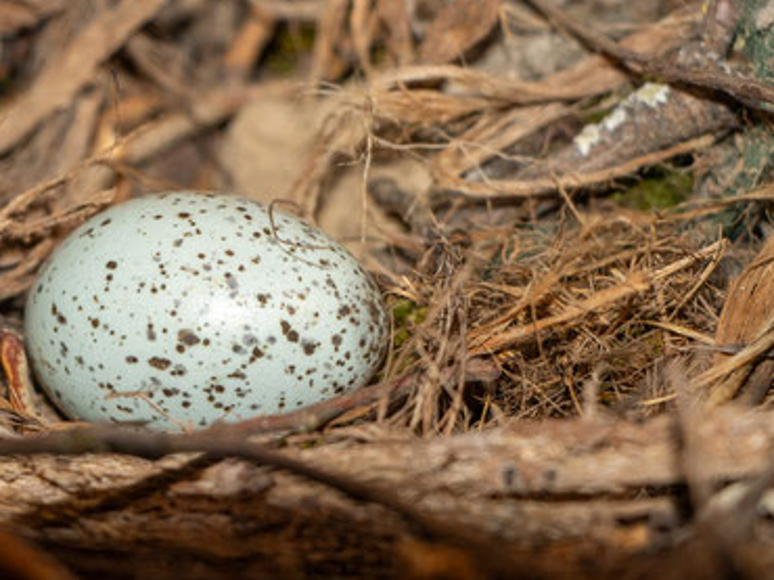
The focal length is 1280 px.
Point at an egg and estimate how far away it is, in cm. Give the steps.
Location: (201, 313)
Endpoints: (26, 317), (385, 313)
Size in the image = √((385 - 26)² + (317 - 313)²) = 359 px
True size ≈ 2.9 cm
Depth = focal length × true size / size in the image = 1280 × 2.9 / 359 = 10.3 cm
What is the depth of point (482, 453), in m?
0.09
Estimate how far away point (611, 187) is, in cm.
11.9
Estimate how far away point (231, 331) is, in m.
0.10
